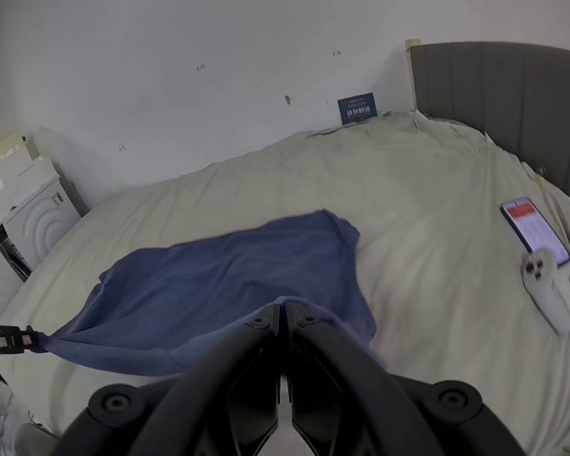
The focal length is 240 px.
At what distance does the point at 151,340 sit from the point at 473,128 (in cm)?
94.0

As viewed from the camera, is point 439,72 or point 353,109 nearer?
point 439,72

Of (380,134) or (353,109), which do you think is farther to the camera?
(353,109)

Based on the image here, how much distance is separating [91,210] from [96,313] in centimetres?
119.5

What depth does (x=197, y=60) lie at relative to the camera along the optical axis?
2.757 ft

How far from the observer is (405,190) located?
1.497ft

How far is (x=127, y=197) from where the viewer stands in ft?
3.688

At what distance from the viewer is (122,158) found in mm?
1131

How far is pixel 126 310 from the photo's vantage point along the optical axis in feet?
1.303

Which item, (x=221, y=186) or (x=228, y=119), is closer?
(x=221, y=186)

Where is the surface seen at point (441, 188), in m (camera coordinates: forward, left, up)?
(0.419, -0.328, 0.077)

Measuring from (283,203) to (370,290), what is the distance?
316 millimetres

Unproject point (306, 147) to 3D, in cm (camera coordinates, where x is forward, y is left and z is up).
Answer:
(84.4, -8.2, 29.9)

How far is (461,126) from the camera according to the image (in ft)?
1.735

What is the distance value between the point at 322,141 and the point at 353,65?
0.424 m

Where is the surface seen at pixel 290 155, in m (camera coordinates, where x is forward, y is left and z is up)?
(0.831, -0.019, 0.265)

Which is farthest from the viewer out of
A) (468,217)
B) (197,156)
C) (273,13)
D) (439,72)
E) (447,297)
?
(197,156)

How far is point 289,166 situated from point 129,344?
25.81 inches

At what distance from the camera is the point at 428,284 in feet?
0.969

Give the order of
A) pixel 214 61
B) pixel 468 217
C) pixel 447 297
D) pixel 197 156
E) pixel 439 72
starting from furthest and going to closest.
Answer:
pixel 197 156
pixel 214 61
pixel 439 72
pixel 468 217
pixel 447 297

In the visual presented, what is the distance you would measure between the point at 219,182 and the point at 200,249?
398mm

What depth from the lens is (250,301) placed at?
0.354 m

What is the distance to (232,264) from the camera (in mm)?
433
